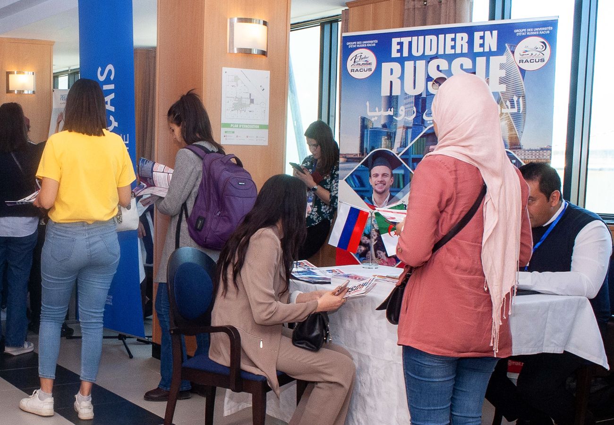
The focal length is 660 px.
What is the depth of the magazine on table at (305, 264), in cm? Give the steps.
Endpoints: (293, 265), (317, 268)
True size ≈ 11.1 cm
Size in the image = √((317 - 293)² + (268 - 265)²) = 24 px
Depth = focal length · true size / size in the image = 660 · 11.1 / 24 = 305.2 cm
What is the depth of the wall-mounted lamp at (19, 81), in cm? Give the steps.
Endpoints: (6, 82), (35, 82)
True size ≈ 32.2 cm
Size in the image = 35 - 6 = 29 px
Depth = focal length · true size / size in the image = 660 · 32.2 / 29 = 732.8 cm
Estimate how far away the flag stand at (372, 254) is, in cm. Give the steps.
Endpoints: (370, 212), (374, 269)
True size ≈ 24.9 cm
Size in the image = √((374 - 370)² + (269 - 212)²) = 57 px
Depth = focal length · true size / size in the image = 660 · 24.9 / 57 = 288.3 cm
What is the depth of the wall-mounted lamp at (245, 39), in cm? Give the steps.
Endpoints: (228, 37), (267, 37)
True size ≈ 22.5 cm
Size in the image = 267 - 228 = 39 px
Depth = focal length · true size / size in the image = 660 · 22.5 / 39 = 380.8 cm
